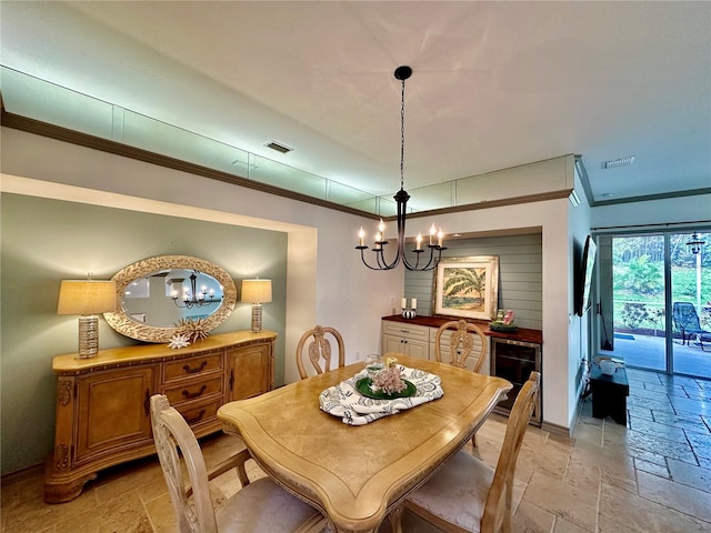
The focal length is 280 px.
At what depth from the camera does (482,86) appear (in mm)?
2105

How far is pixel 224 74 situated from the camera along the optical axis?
205 cm

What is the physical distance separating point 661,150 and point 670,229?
2636 mm

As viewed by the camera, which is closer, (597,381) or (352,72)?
(352,72)

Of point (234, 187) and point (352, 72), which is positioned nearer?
point (352, 72)

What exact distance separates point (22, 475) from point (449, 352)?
421 centimetres

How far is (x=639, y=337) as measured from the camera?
5.11m

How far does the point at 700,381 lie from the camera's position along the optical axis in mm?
4555

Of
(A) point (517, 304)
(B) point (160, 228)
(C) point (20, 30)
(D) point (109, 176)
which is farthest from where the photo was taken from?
(A) point (517, 304)

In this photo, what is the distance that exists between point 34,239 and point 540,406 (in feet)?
16.6

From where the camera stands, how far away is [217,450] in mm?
2680

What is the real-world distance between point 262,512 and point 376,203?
13.0ft

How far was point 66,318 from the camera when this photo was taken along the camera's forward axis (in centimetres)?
245

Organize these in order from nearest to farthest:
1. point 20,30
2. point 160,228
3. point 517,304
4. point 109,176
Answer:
point 20,30 < point 109,176 < point 160,228 < point 517,304

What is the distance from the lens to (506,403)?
3.51 meters

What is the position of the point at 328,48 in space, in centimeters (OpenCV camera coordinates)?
(-17, -138, 180)

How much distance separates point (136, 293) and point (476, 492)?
10.5 ft

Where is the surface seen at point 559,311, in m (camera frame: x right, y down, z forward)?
(2.19, 0.48, 3.05)

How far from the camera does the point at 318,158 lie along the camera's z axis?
11.3 ft

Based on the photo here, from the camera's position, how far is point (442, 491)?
151 cm

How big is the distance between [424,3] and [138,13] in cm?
158

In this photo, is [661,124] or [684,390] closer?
[661,124]

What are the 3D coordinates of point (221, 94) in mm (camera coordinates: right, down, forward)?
(-1077, -1381, 2291)
